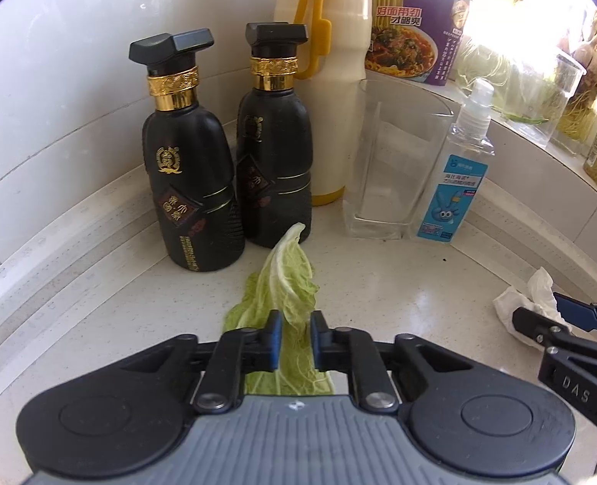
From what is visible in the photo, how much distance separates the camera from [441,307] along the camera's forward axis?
0.588 ft

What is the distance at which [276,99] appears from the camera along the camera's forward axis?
143 millimetres

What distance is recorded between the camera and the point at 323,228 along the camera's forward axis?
0.226 meters

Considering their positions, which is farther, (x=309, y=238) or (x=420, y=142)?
(x=309, y=238)

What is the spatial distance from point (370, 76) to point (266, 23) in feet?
0.422

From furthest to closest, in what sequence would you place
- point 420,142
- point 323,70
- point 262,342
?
point 420,142, point 323,70, point 262,342

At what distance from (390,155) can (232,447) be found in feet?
0.676

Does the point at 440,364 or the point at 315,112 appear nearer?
the point at 440,364

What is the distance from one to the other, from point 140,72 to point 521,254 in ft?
1.038

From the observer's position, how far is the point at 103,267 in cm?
16.9

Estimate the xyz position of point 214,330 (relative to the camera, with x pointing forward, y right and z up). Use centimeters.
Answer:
(16.2, -5.0, -5.2)

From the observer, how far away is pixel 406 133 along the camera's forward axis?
7.16 inches

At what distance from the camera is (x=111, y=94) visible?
0.128m

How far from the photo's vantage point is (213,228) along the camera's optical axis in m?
0.168

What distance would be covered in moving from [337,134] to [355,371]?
15.5 cm

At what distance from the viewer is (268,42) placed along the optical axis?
11.8 cm

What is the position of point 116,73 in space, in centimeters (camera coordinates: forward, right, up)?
(12.3, -10.7, 10.2)
